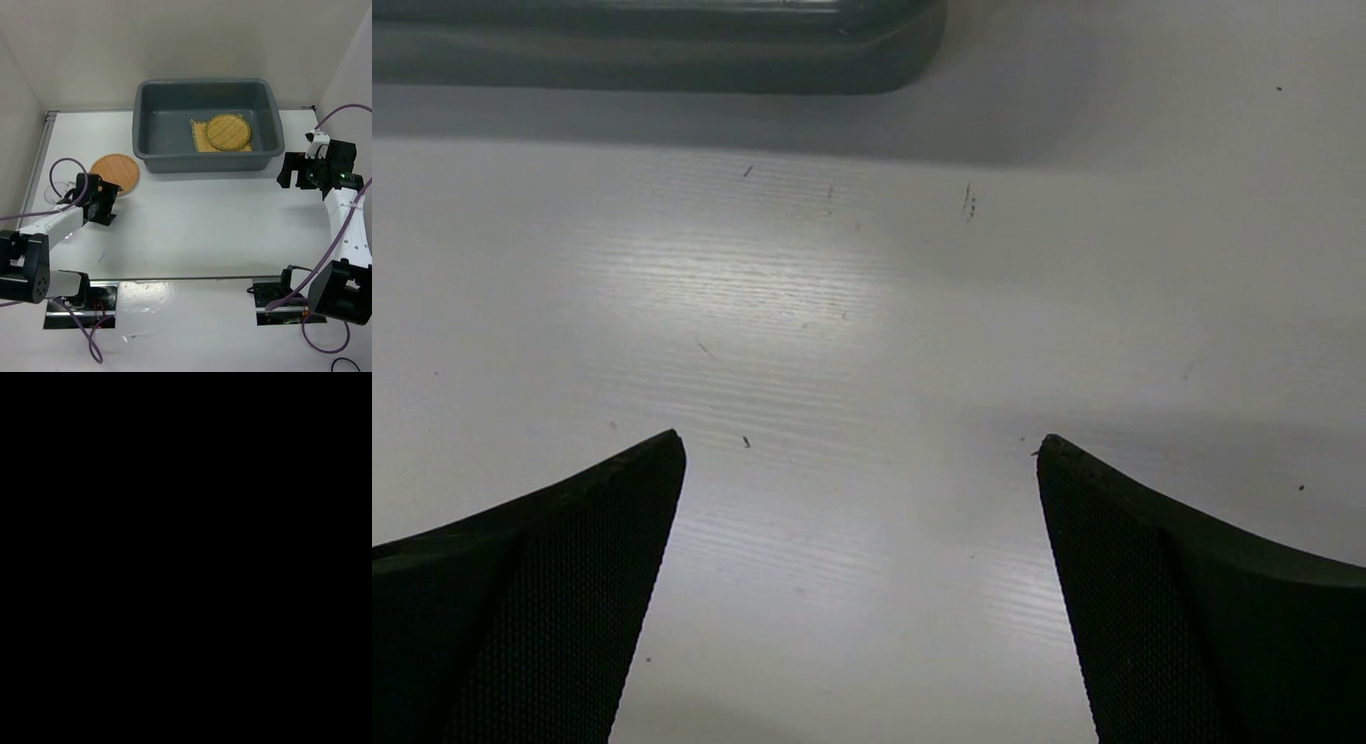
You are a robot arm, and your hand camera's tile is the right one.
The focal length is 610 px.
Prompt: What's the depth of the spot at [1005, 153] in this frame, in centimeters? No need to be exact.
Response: Roughly 30 centimeters.

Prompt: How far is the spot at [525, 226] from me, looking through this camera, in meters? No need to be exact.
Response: Roughly 0.35 meters.

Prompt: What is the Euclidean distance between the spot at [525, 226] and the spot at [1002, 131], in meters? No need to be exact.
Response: Roughly 0.27 meters.

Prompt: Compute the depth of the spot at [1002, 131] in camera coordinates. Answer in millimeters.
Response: Roughly 295 millimeters.

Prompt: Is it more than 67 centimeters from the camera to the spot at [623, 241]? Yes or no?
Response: No.

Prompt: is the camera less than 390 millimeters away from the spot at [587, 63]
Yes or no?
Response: Yes.

